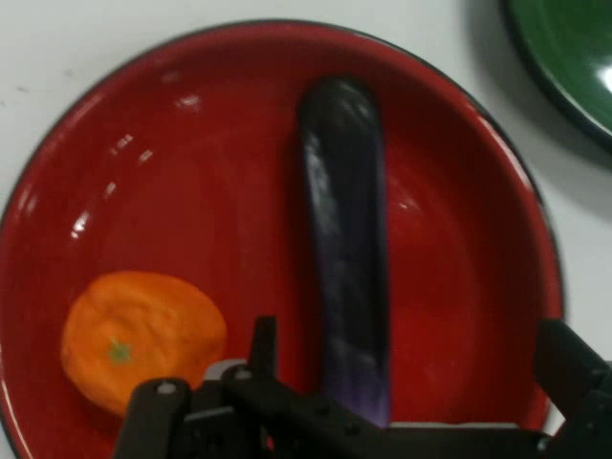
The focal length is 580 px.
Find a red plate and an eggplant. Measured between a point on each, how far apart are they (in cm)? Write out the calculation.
Red plate: at (192, 172), depth ≈ 29.0 cm
Eggplant: at (346, 249), depth ≈ 25.3 cm
Difference in the image plane ≈ 8.3 cm
Depth difference = 29.0 - 25.3 = 3.7 cm
Straight-line distance = sqrt(difference in the image plane^2 + depth difference^2) = sqrt(8.3^2 + 3.7^2) = 9.1 cm
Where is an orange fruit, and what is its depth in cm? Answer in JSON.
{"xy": [144, 335], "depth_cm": 24.4}
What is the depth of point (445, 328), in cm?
26.7
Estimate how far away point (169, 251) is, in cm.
28.4
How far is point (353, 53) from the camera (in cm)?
26.3
